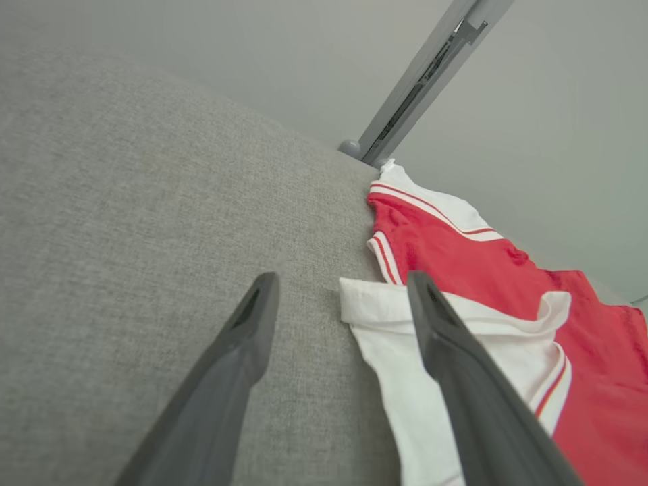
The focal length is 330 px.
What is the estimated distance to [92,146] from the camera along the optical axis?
6.27 inches

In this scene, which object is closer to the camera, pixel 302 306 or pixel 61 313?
pixel 61 313

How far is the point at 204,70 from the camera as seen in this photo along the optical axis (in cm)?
52.6

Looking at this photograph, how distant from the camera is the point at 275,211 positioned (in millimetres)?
190

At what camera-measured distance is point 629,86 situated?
20.37 inches

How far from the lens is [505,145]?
60.9 cm

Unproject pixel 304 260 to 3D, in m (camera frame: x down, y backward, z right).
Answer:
(0.009, -0.174, -0.010)

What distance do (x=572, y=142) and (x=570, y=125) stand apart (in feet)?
0.14

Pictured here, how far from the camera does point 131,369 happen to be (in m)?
0.11

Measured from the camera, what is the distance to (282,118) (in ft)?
1.92

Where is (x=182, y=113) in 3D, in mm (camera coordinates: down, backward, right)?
(-82, -216, -88)

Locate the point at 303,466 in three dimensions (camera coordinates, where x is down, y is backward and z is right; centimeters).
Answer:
(7.7, -11.0, -0.7)

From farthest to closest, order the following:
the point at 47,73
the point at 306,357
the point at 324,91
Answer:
the point at 324,91 → the point at 47,73 → the point at 306,357

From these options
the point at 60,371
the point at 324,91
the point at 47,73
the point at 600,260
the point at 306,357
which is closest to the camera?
the point at 60,371

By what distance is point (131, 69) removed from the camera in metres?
0.22

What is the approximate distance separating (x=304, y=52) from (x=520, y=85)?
362 mm

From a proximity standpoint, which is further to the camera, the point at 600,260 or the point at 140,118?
the point at 600,260

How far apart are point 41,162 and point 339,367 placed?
15.0 cm

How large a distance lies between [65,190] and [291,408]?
124 millimetres

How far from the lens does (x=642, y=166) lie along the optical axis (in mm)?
619

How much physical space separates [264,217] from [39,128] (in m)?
0.11

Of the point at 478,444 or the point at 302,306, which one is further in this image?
the point at 302,306

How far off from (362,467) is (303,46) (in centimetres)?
54.1
